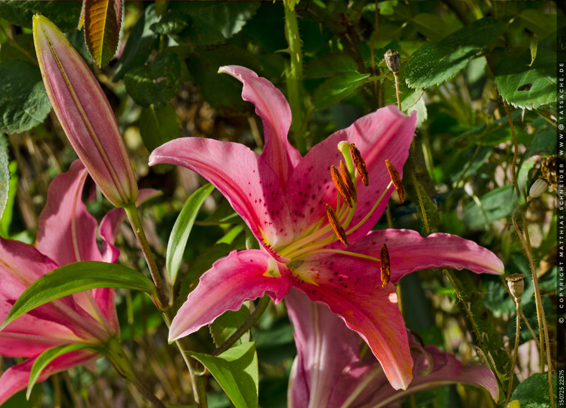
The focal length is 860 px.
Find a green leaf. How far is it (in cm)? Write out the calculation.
Pixel: (184, 230)
Opposite edges: (169, 281), (208, 184)
Apparent size = √((208 − 169)² + (281 − 184)²) = 105 px
Physical size ≈ 5.1 cm
Distance from the camera = focal length × physical size / apparent size = 860 × 5.1 / 105 = 41.8 cm
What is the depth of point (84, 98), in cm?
37.4
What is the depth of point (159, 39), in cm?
49.5
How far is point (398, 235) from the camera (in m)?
0.41
